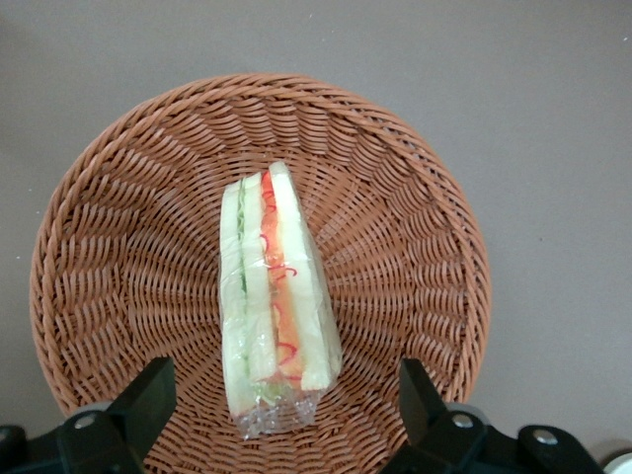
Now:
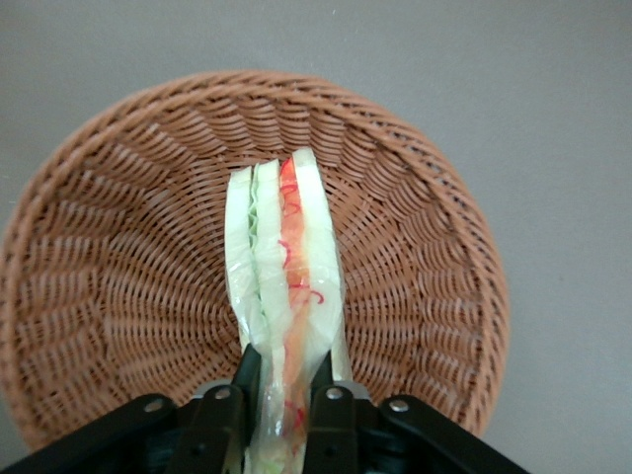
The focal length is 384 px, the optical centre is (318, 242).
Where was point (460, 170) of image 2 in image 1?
[438, 147]
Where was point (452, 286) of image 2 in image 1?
[438, 251]
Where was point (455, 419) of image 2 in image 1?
[451, 369]
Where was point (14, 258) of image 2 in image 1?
[47, 257]
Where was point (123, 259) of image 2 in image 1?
[141, 254]
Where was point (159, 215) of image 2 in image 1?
[170, 212]
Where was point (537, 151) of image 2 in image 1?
[507, 124]
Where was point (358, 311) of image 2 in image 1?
[356, 282]
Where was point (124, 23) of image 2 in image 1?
[125, 43]
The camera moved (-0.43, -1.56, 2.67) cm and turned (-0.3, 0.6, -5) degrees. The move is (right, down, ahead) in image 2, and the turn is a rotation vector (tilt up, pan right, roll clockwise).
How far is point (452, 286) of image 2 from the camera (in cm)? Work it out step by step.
In image 1: (438, 251)
Lens distortion: small
Corrected for the turn = (438, 251) rotated by (0.3, -0.6, 5) degrees = (432, 259)
Shift in y = 259 − 286 = -27 px
Pixels from centre = 259 − 242 = 17 px
Depth = (focal length × move down − pixels from centre × move ahead) / shift = (384 × (-1.56) − 17 × 2.67) / (-27) = (-599.04 − 45.39) / (-27) = -644.43 / (-27) = 23.9 cm
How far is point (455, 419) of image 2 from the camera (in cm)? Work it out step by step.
In image 1: (451, 369)
Lens distortion: small
Corrected for the turn = (451, 369) rotated by (0.3, -0.6, 5) degrees = (435, 377)
Shift in y = 377 − 419 = -42 px
Pixels from centre = 377 − 242 = 135 px
Depth = (focal length × move down − pixels from centre × move ahead) / shift = (384 × (-1.56) − 135 × 2.67) / (-42) = (-599.04 − 360.45) / (-42) = -959.49 / (-42) = 22.8 cm
